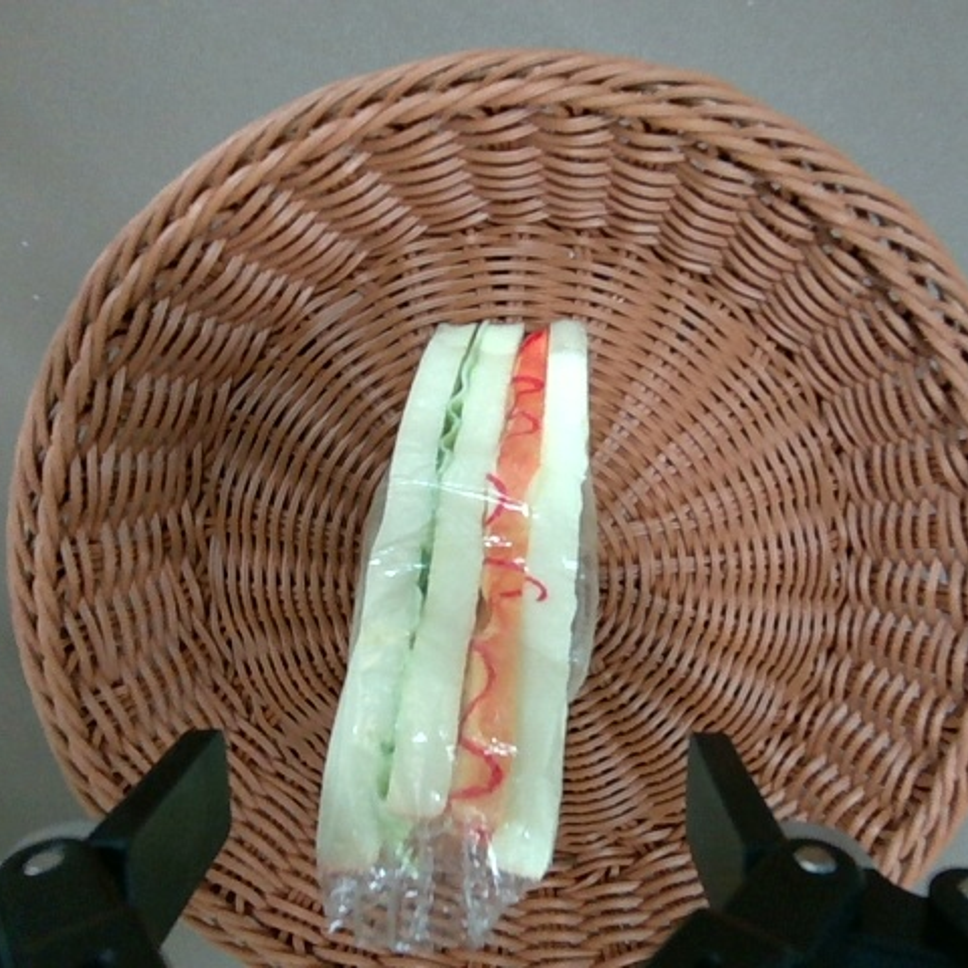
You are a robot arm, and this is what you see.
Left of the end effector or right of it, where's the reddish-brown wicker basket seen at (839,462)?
Right, I think.
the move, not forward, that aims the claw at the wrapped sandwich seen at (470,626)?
Move 1 millimeter to the right and 21 millimeters up to align with the wrapped sandwich seen at (470,626).
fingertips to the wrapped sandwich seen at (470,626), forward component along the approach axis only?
Around 15 millimeters to go.
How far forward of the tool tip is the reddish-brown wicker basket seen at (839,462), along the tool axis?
102 millimeters.
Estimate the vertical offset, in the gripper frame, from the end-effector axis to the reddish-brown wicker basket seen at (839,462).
The TCP, moving up or down in the tool frame to center on the reddish-brown wicker basket seen at (839,462), needs to go 47 millimeters up.
